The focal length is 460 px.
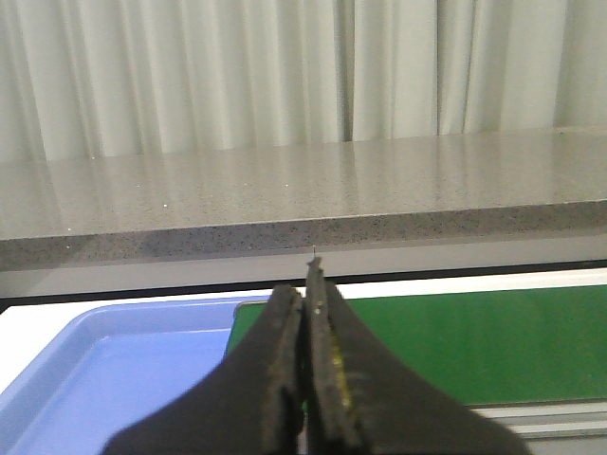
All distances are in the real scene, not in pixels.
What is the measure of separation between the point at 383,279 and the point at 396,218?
0.091 metres

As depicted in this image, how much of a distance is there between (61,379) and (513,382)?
1.332ft

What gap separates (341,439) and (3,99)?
129.6cm

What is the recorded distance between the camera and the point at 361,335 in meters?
0.089

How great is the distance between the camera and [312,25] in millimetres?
1064

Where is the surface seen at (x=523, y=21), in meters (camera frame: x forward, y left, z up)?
(1.077, -0.502, 0.425)

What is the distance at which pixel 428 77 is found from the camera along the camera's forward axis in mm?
1097

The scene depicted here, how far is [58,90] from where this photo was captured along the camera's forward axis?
3.662ft

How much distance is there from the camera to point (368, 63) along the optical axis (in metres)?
1.092

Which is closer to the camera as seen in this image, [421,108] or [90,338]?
[90,338]

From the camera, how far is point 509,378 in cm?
32.3

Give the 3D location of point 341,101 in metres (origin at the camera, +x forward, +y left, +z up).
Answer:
(1.123, -0.091, 0.253)

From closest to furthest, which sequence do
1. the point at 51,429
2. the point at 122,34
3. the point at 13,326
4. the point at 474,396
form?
the point at 474,396
the point at 51,429
the point at 13,326
the point at 122,34

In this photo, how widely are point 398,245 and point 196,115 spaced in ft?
2.325

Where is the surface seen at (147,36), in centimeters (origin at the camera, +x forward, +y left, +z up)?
(107.5, 36.0, 39.0)

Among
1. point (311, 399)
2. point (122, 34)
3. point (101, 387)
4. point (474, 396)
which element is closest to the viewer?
point (311, 399)

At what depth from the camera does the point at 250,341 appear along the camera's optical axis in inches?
3.48

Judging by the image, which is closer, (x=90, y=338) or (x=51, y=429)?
(x=51, y=429)

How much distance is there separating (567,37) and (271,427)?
4.300 feet

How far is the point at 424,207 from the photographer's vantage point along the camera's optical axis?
2.060 ft

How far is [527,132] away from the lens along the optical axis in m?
1.155

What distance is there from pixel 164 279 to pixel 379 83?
717mm
